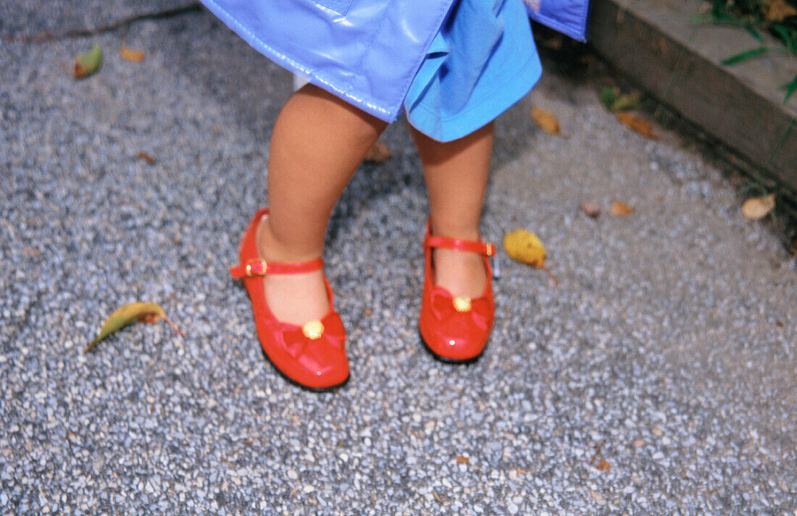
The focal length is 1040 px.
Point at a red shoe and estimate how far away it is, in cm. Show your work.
Position in the image: (287, 340)
Edge pixels: (244, 233), (332, 388)
Apparent size = √((332 − 244)² + (388 − 233)²) = 178 px
Physical size ≈ 14.6 cm
Depth = focal length × physical size / apparent size = 1040 × 14.6 / 178 = 85.3 cm
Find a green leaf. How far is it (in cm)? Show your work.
Position in the image: (130, 318)
Edge pixels: (84, 349), (162, 309)
Apparent size = √((162 − 84)² + (349 − 309)²) = 88 px
Physical size ≈ 7.4 cm
Depth = focal length × physical size / apparent size = 1040 × 7.4 / 88 = 87.5 cm
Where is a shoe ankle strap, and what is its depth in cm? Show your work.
Position in the image: (273, 268)
Edge pixels: (230, 271), (323, 265)
Apparent size = √((323 − 230)² + (271 − 265)²) = 93 px
Physical size ≈ 7.7 cm
Depth = focal length × physical size / apparent size = 1040 × 7.7 / 93 = 86.1 cm
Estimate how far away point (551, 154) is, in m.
1.117
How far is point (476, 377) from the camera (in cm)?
88.1
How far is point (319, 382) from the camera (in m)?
0.839
